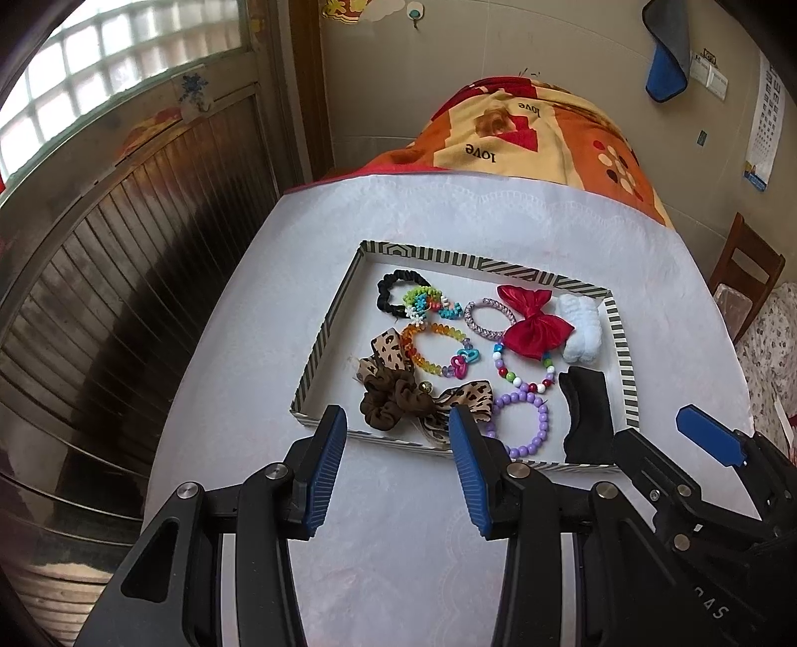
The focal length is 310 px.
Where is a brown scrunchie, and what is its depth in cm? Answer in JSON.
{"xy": [394, 394], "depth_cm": 24.4}
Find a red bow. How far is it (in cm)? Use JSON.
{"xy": [535, 335], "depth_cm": 30.0}
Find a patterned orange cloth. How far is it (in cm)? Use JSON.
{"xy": [516, 127], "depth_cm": 46.9}
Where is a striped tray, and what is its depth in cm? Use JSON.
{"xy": [430, 259], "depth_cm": 36.4}
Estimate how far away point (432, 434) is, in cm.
24.8
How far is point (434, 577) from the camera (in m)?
0.191
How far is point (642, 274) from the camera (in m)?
0.375
